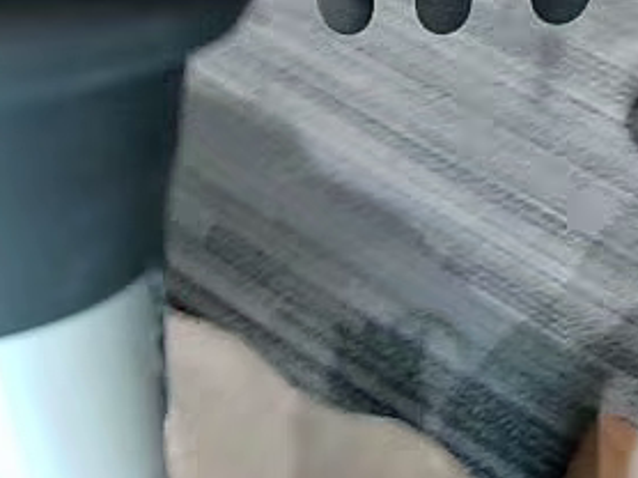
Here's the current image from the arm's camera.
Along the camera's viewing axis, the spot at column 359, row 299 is 64.1 centimetres out.
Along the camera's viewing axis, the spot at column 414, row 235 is 62.5 centimetres out.
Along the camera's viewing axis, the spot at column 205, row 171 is 70.0 centimetres out.
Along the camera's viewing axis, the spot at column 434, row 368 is 61.6 centimetres out.
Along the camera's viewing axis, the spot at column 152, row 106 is 6.7 centimetres out.
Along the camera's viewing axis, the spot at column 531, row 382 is 58.8 centimetres out.
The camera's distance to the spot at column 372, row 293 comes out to 63.7 centimetres.
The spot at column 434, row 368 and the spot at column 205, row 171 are 29.4 centimetres apart.
